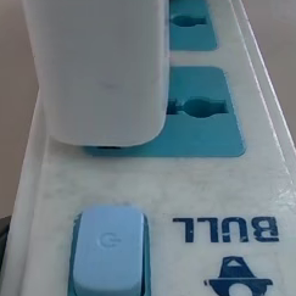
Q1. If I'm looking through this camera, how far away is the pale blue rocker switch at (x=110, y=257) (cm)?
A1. about 7.3 cm

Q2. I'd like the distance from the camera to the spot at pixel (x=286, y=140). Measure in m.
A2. about 0.103 m

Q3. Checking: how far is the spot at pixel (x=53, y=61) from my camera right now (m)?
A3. about 0.083 m

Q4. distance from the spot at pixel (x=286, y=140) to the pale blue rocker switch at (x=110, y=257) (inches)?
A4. about 2.0 in

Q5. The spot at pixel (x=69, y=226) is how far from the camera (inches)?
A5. about 3.3 in

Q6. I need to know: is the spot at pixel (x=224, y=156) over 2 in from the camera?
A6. yes

